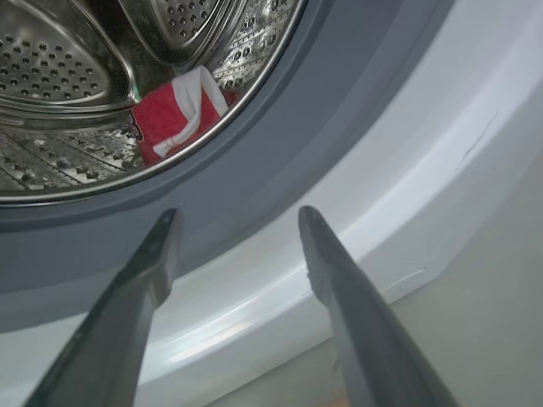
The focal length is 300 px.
Operator: The spot at pixel 501,247 and the spot at pixel 273,297: which one is nearer to the camera? Answer in JSON.
Robot: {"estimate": "spot at pixel 273,297"}
Operator: Please determine whether the spot at pixel 508,274 is closer to the camera than the spot at pixel 206,323. Answer in JSON.
Robot: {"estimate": false}
Operator: When you look at this photo, can you tell me which of the two, the spot at pixel 195,388 or the spot at pixel 513,377, is positioned farther away from the camera that took it? Answer in JSON.
Robot: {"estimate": "spot at pixel 513,377"}
Operator: Estimate how far from the lens the spot at pixel 505,286 is. Use inches. Answer in JSON.
Robot: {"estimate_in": 18.2}
Operator: How far apart, point to point, are the spot at pixel 505,286 and the spot at pixel 508,274? Use inches. Answer in JSON.
Robot: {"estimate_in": 0.8}
